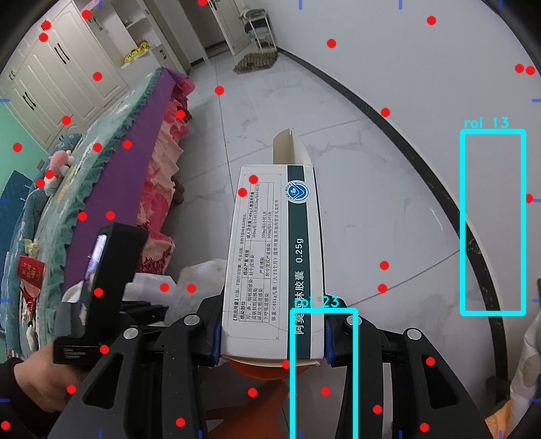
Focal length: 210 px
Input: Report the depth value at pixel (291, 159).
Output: approx. 122 mm
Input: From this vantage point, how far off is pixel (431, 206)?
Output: approx. 622 mm
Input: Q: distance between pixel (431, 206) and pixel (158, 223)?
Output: approx. 1006 mm
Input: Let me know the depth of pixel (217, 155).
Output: approx. 1027 mm
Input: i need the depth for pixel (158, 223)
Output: approx. 644 mm
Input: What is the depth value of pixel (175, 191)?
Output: approx. 879 mm
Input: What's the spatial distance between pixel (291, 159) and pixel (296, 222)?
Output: approx. 49 mm
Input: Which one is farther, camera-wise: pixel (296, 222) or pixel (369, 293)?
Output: pixel (369, 293)
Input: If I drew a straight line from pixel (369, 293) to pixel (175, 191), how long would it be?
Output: approx. 880 mm
